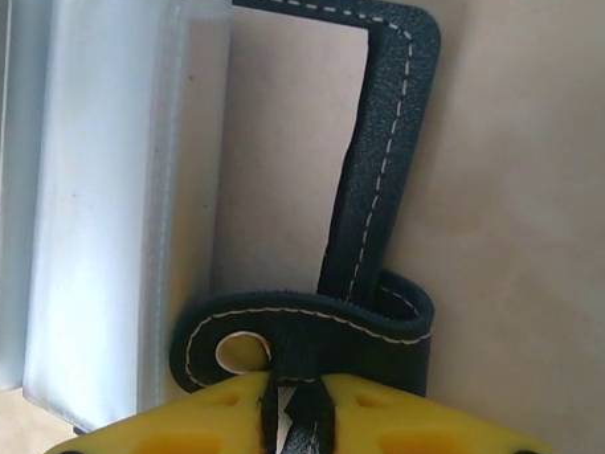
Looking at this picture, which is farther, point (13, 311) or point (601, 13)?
point (13, 311)

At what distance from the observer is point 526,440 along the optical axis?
6.8cm

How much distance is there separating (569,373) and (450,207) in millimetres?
30

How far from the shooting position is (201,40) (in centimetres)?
8.2

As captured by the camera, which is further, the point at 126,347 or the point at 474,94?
the point at 126,347

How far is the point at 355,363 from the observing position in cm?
8.7

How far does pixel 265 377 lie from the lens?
0.286 ft

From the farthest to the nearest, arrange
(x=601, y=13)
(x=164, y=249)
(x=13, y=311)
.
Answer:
(x=13, y=311) > (x=164, y=249) > (x=601, y=13)

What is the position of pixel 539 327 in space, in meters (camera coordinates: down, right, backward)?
(0.015, 0.036, -0.080)

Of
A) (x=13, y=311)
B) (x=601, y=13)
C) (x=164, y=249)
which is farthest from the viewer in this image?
(x=13, y=311)

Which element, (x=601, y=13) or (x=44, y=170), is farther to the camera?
(x=44, y=170)

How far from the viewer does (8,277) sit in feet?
0.369

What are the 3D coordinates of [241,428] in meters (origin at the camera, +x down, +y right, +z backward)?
(0.027, -0.008, -0.071)

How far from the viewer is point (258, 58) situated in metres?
0.089

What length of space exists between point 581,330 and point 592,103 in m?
0.033

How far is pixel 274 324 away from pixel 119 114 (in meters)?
0.045

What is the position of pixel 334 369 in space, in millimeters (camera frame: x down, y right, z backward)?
(24, 5, -90)

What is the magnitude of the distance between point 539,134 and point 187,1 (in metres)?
0.057

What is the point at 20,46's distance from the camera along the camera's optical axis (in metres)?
0.097

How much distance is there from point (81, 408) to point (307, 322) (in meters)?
0.056

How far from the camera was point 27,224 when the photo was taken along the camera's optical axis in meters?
0.108

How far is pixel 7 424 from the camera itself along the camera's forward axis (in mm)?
143

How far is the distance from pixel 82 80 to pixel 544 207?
0.080 m
